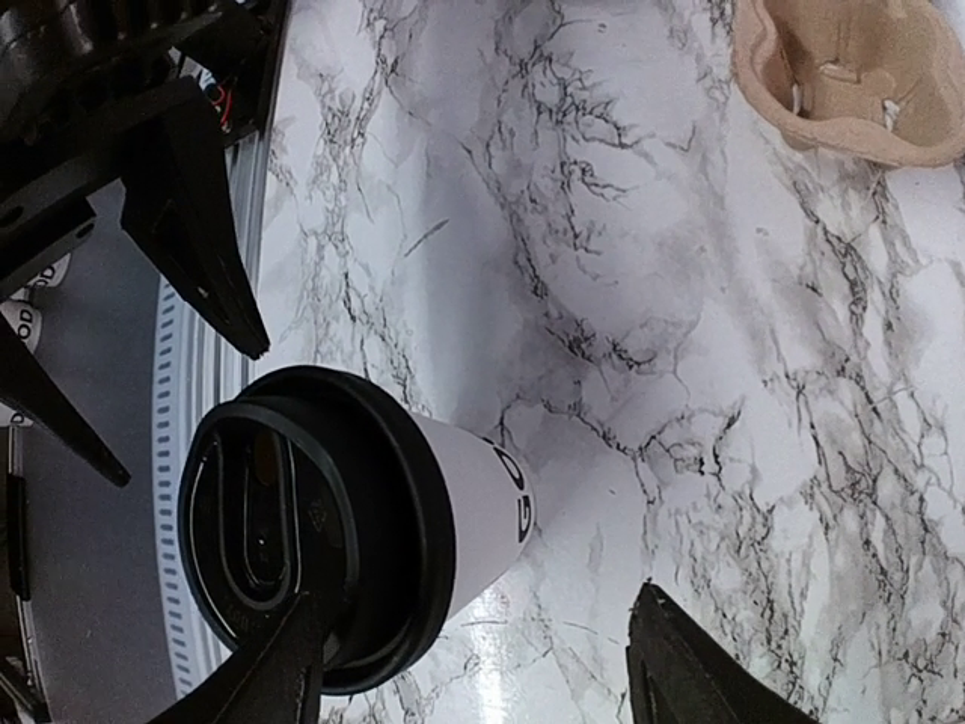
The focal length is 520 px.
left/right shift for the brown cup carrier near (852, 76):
right 18 centimetres
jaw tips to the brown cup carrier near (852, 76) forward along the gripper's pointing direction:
15 centimetres
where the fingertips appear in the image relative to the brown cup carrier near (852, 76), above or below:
below
